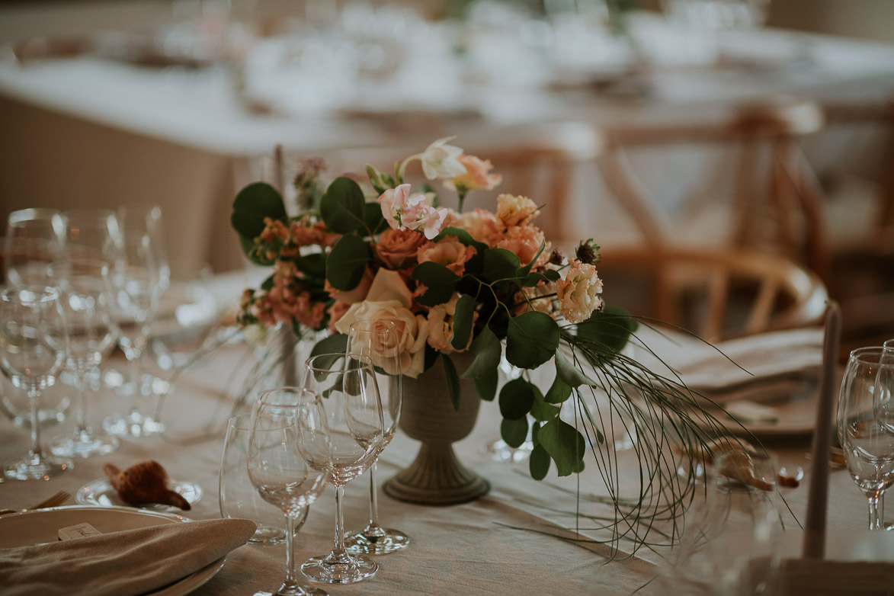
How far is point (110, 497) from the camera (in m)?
2.008
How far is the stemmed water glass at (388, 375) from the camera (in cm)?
185.1
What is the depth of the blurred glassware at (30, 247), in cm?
232.4
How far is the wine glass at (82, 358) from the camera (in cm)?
213.0
